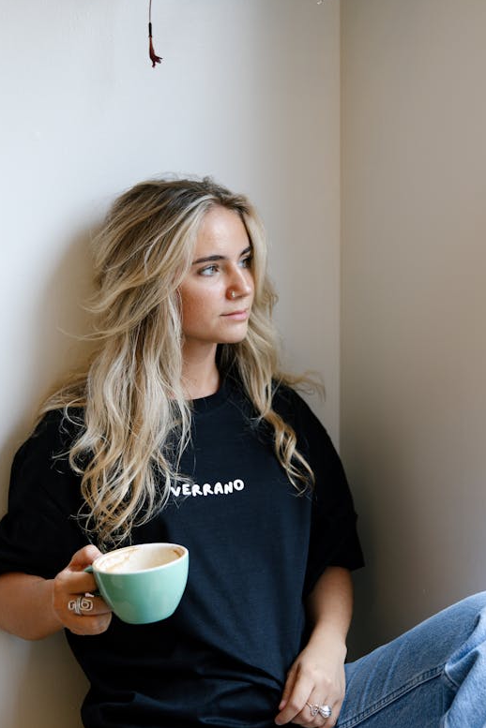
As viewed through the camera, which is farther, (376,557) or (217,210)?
(376,557)

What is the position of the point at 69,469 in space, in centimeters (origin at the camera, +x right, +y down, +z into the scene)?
(-27, 16, 143)

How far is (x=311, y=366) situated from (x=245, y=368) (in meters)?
0.25

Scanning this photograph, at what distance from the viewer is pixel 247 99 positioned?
1.67m

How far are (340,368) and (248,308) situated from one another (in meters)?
0.41

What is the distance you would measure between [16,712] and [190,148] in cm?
101

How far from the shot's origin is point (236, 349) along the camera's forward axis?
161 centimetres

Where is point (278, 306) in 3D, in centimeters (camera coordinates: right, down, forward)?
(7, -11, 176)

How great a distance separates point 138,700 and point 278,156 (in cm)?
97

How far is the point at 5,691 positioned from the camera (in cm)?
158

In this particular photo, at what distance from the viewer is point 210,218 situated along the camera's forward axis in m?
1.47

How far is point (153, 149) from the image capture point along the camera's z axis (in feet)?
5.25

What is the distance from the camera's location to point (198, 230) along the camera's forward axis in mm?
1455

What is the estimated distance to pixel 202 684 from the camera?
1.37 meters

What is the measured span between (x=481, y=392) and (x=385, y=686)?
1.54 ft

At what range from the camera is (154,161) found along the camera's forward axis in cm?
160

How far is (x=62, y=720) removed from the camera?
162 cm

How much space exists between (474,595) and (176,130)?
918 mm

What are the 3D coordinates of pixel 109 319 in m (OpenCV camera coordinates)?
(-0.22, -0.07, 1.51)

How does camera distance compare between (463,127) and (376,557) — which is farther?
(376,557)

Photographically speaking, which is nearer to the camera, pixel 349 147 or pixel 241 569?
pixel 241 569
